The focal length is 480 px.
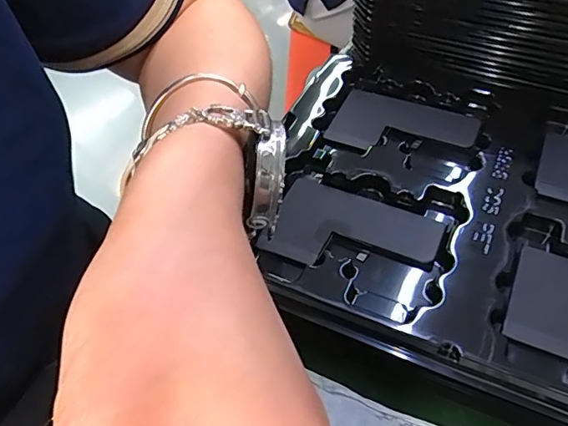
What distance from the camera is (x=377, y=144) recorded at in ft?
1.033

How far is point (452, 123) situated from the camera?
12.98 inches

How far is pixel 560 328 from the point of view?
0.751 feet

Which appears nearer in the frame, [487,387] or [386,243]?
[487,387]

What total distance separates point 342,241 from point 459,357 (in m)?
0.088

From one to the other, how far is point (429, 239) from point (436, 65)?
166mm

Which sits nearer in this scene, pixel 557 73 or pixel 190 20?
pixel 190 20

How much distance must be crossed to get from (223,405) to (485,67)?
33.7 centimetres

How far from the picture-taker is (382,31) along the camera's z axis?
37.0cm

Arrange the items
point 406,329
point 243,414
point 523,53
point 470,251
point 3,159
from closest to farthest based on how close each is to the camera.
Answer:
point 243,414, point 3,159, point 406,329, point 470,251, point 523,53

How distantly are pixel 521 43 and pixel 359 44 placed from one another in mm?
123

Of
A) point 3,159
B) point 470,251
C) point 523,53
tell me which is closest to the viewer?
point 3,159

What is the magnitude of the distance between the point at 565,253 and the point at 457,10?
0.599 ft

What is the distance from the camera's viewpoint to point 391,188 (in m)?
0.288

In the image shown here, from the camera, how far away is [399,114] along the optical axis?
1.116ft

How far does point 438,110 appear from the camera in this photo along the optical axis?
34.0 cm

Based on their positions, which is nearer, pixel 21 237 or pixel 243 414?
pixel 243 414

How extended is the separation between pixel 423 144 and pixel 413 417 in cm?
17.3

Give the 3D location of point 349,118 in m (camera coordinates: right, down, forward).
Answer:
(0.047, -0.068, 0.343)

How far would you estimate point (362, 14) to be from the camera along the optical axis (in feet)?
1.229

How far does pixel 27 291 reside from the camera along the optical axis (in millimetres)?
232

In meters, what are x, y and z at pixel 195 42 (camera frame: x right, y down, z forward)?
(-0.046, -0.090, 0.256)

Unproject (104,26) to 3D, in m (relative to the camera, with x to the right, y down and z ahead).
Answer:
(-0.087, -0.091, 0.238)
